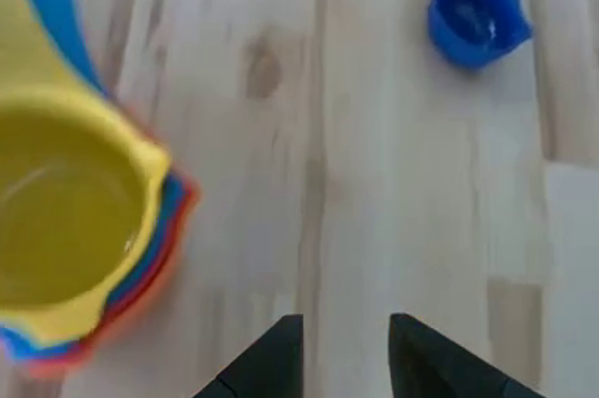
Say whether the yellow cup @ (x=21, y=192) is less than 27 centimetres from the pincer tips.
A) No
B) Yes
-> B) Yes
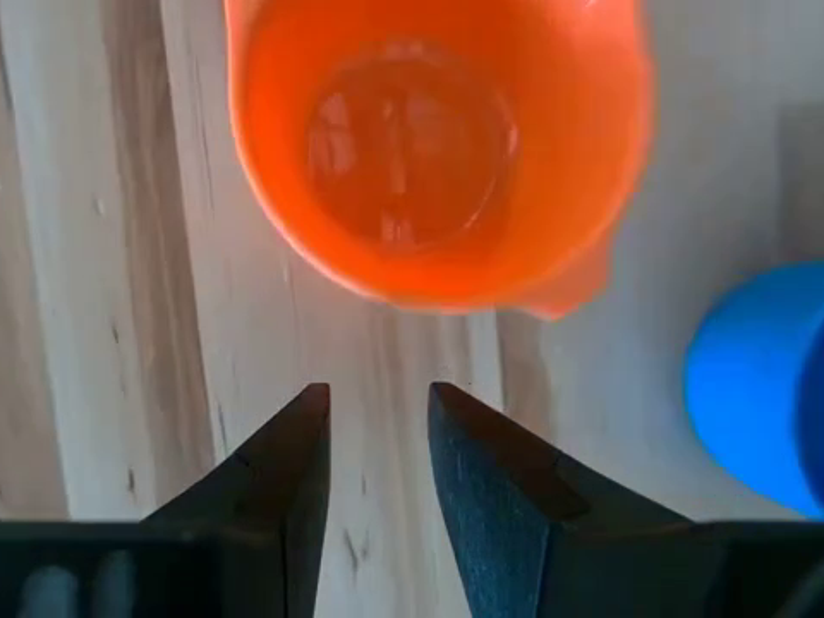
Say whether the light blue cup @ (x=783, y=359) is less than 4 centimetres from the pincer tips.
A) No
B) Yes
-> A) No
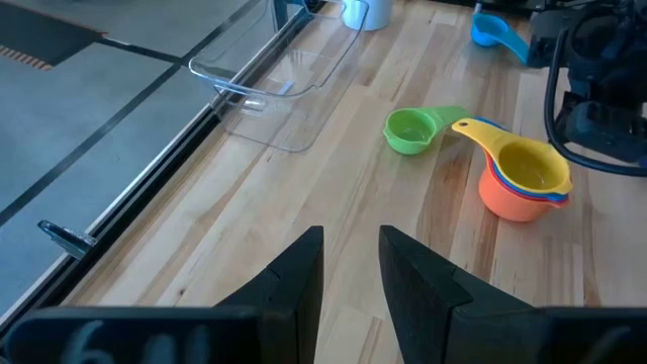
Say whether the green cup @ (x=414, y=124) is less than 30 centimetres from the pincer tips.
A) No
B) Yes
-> A) No
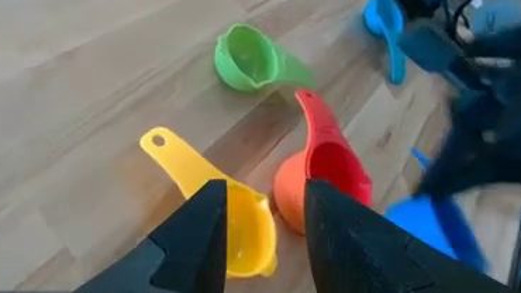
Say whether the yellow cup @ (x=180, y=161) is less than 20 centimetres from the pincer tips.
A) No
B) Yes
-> A) No
